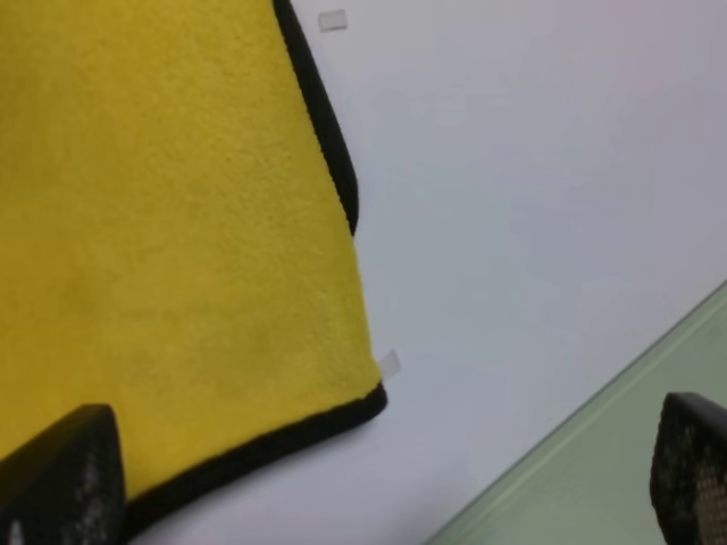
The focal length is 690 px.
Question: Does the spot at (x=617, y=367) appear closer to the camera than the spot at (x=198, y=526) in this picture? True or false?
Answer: false

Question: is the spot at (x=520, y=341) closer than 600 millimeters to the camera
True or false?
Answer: true

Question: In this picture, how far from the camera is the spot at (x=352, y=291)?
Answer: about 211 millimeters

